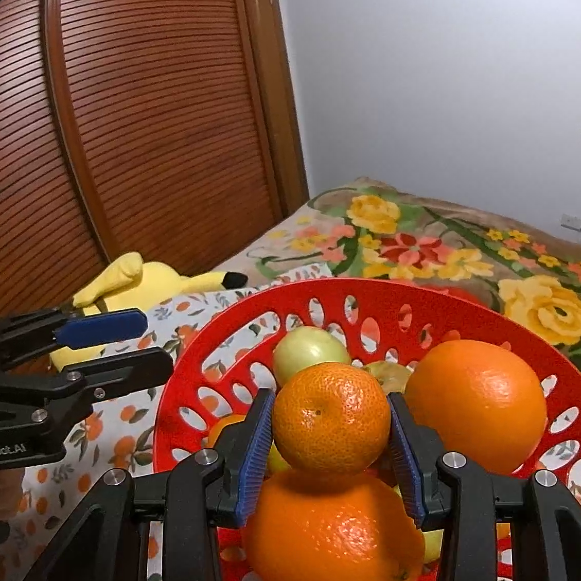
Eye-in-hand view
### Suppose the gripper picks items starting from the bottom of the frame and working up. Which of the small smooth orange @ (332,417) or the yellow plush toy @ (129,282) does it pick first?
the small smooth orange

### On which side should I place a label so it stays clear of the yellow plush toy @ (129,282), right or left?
right

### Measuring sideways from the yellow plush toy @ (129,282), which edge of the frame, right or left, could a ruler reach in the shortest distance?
left

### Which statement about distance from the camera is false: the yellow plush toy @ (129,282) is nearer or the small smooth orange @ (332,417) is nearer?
the yellow plush toy is nearer

